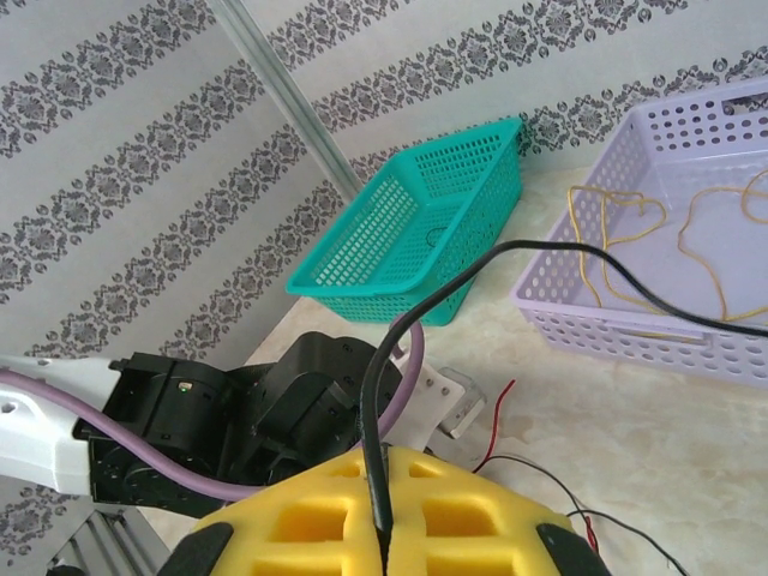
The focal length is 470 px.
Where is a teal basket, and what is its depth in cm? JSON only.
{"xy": [436, 207], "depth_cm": 83.2}
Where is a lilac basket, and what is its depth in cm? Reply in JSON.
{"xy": [678, 147], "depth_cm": 56.2}
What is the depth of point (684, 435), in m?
0.351
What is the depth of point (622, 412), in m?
0.390
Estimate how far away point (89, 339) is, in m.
0.706
